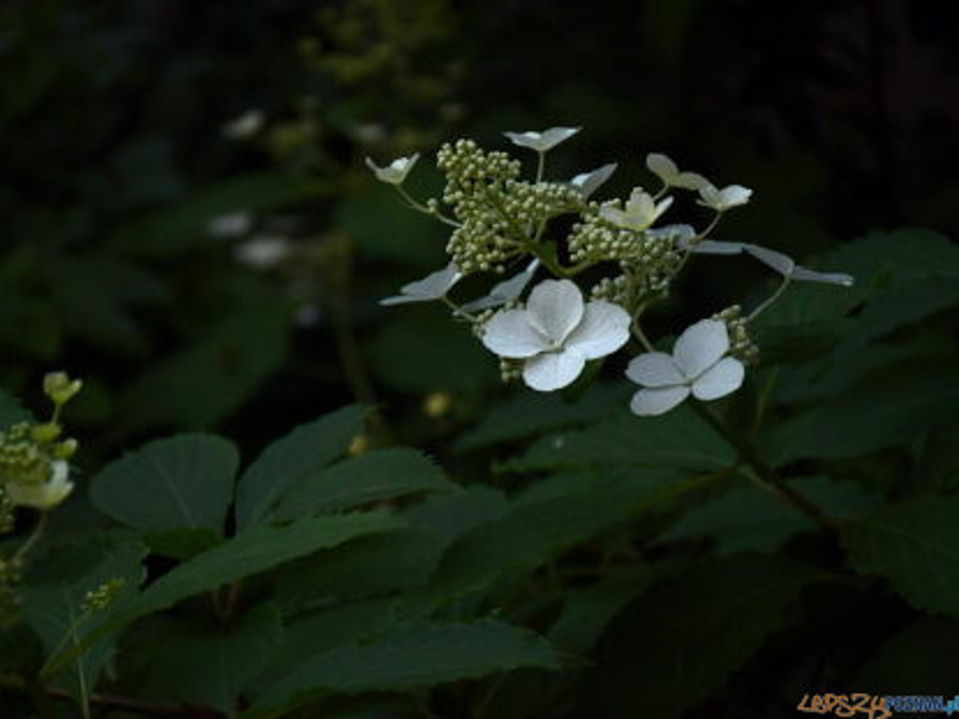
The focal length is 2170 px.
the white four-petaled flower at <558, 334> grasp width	3cm.
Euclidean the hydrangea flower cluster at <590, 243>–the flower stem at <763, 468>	7cm.
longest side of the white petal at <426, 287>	2cm.
